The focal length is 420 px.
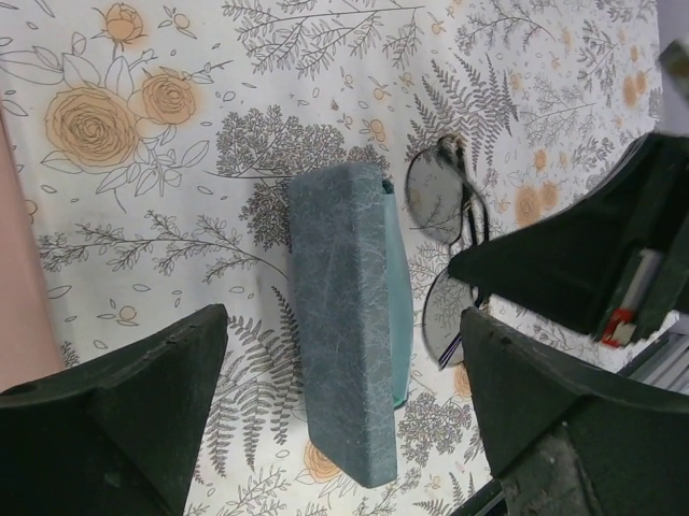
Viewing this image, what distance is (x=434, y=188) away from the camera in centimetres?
33.6

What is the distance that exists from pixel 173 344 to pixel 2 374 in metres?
0.101

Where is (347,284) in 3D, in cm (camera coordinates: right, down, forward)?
(0.1, 1.1, 20.2)

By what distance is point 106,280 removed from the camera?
0.207 meters

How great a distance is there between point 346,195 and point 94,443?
145 millimetres

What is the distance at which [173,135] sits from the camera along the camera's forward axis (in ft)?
0.736

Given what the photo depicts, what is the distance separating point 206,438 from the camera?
0.237 metres

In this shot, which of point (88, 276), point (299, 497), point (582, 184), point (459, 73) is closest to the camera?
point (88, 276)

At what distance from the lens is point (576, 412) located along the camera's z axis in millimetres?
73

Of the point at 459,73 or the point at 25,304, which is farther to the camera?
the point at 459,73

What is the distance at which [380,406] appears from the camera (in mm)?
201

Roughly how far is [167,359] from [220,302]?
0.141m

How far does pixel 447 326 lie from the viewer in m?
0.349

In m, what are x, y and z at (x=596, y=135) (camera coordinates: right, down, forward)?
(0.295, -0.148, 0.489)

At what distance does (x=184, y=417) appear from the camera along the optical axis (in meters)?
0.112

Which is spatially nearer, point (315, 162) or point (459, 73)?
point (315, 162)

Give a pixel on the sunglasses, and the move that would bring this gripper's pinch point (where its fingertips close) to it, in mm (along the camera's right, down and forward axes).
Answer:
(435, 198), offset (74, -70, 188)

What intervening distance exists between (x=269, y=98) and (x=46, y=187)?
0.424 ft
